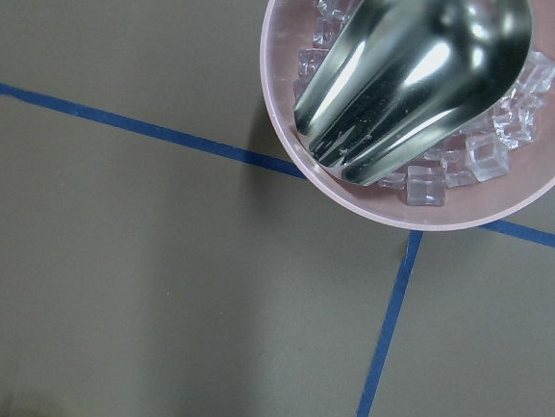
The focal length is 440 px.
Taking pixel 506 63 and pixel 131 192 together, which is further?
pixel 131 192

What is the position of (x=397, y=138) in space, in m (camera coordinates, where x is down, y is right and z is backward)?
(-0.044, 0.075, -0.277)

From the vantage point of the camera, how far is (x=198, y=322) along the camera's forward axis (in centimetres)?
36.5

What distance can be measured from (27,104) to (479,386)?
0.43m

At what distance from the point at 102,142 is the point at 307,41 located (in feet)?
0.60

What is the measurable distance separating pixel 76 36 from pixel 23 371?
28.1cm

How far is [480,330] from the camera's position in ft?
1.17

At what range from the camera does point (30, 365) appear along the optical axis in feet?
1.22

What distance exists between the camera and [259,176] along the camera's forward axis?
14.05 inches

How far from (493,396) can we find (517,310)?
0.07 m

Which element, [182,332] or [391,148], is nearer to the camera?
[391,148]

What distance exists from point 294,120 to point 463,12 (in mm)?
118

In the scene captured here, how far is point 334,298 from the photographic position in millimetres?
359

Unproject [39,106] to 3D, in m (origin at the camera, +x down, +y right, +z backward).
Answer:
(-0.083, -0.194, -0.361)

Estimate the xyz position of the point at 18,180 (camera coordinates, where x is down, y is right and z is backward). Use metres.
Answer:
(-0.023, -0.213, -0.365)

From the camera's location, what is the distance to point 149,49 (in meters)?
0.35

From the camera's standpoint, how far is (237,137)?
0.36 metres

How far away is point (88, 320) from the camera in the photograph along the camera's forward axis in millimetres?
369

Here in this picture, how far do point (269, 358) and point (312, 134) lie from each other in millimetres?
188

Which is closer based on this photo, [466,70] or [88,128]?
[466,70]

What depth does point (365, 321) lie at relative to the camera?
1.179ft
